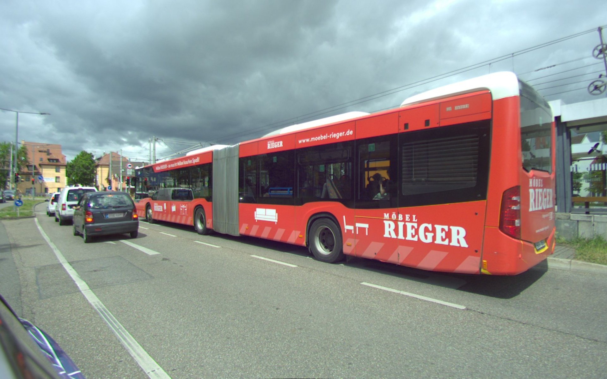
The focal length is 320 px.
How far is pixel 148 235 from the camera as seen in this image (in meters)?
11.5

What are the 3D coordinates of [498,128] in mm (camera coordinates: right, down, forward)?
(2591, -761, 4098)

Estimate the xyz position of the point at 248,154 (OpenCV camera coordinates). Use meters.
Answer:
(-1.37, -0.88, 8.55)

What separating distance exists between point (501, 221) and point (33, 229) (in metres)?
18.0

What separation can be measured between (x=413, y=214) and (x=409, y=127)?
1337mm

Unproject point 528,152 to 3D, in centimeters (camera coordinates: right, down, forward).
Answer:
(281, -42, 387)

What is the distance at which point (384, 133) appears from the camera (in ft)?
17.4

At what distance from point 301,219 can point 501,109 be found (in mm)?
4163

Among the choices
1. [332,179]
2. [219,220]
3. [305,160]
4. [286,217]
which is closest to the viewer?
[332,179]

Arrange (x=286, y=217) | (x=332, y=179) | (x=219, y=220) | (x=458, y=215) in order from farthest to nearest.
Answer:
(x=219, y=220) → (x=286, y=217) → (x=332, y=179) → (x=458, y=215)

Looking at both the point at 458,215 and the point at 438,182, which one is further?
the point at 438,182

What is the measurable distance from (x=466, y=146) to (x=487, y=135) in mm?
385

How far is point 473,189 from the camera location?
4297 millimetres

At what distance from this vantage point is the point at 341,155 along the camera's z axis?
351 inches

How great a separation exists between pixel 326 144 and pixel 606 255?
558 centimetres

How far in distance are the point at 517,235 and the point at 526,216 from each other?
26 cm

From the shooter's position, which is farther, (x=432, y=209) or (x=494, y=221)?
(x=432, y=209)

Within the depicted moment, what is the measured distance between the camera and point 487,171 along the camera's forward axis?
165 inches

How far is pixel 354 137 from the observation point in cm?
581

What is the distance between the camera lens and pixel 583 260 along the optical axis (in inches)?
221

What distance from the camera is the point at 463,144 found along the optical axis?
4488mm

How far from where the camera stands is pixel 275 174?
11.0 metres

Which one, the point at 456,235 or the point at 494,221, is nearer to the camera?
the point at 494,221
